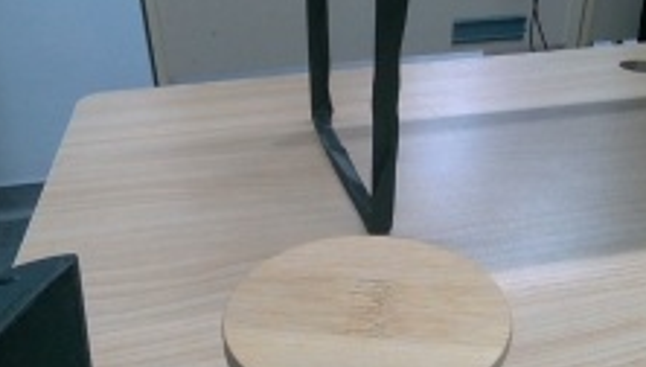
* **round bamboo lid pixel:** (368,316)
